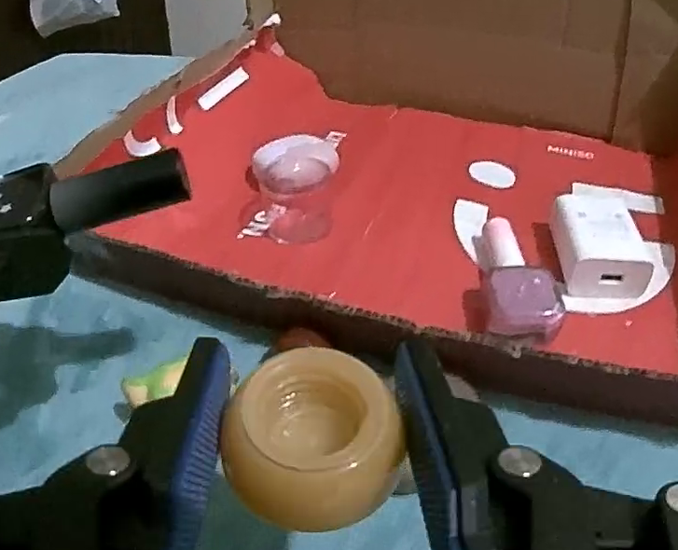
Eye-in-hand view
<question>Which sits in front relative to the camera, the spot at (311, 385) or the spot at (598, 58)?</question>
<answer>The spot at (311, 385)</answer>
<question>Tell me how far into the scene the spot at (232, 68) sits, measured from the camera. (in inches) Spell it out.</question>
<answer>Sixteen inches</answer>
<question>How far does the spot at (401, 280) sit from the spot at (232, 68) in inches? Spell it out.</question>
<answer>Nine inches</answer>
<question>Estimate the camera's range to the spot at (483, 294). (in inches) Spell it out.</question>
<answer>Eleven inches</answer>
